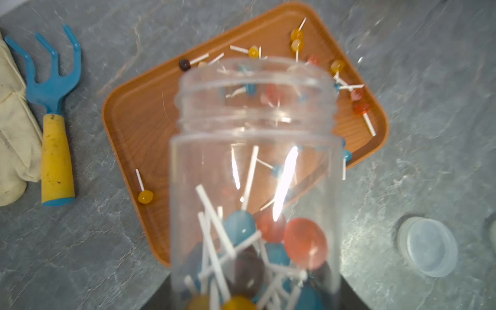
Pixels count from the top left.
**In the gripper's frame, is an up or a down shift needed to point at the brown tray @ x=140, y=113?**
up

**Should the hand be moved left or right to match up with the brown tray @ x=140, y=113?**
left

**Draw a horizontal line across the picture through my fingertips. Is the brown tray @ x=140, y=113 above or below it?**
above

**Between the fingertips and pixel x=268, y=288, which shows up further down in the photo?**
pixel x=268, y=288

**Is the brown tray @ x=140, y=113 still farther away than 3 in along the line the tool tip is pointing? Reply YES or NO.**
YES

